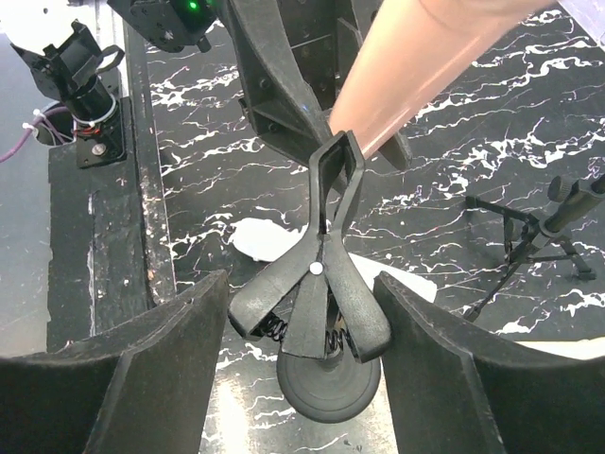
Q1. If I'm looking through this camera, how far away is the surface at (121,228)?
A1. 19.2in.

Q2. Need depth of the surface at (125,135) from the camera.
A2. 21.7in.

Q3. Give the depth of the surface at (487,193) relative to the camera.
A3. 18.7in.

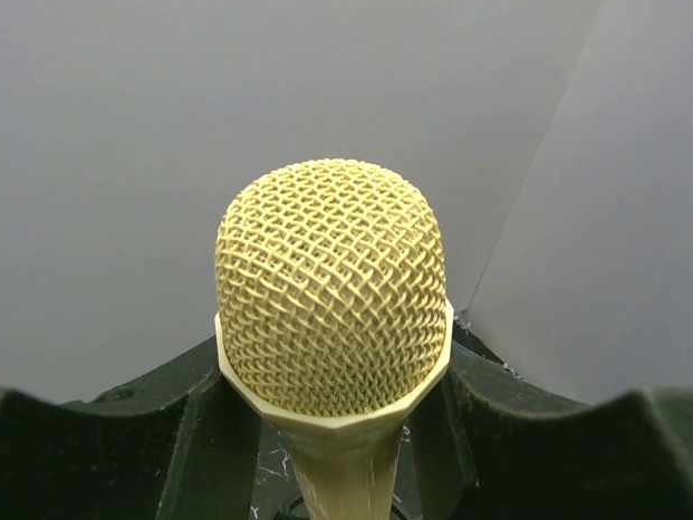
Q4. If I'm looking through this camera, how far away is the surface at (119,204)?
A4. 14.9in.

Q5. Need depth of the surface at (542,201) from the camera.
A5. 28.6in.

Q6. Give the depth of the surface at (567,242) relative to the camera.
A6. 27.7in.

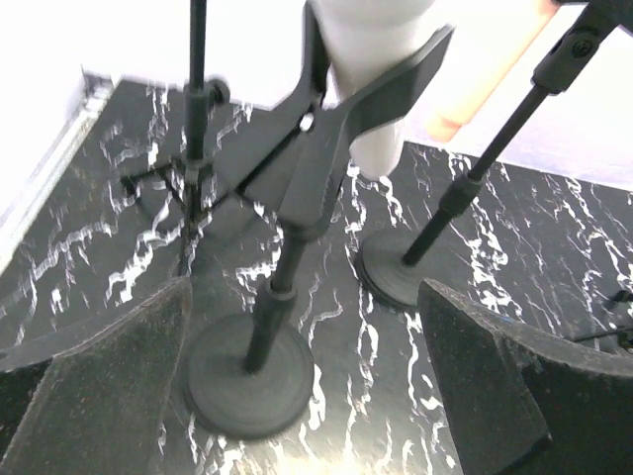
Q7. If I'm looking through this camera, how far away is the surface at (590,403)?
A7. 2.4in.

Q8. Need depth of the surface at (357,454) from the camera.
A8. 12.3in.

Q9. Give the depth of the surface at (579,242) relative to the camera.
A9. 21.6in.

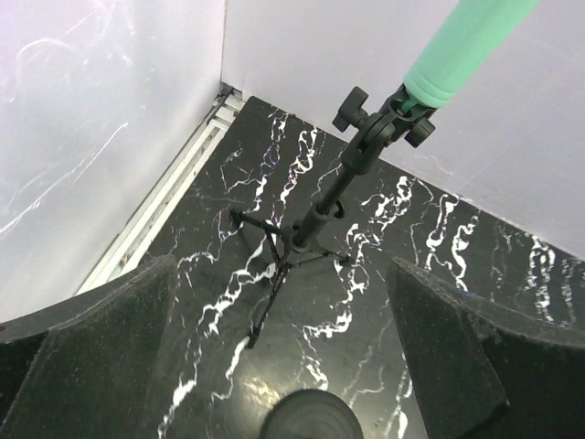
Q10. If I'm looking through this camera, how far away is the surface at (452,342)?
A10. 3.7in.

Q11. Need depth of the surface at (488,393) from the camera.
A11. 3.0in.

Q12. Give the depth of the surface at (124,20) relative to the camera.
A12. 11.2in.

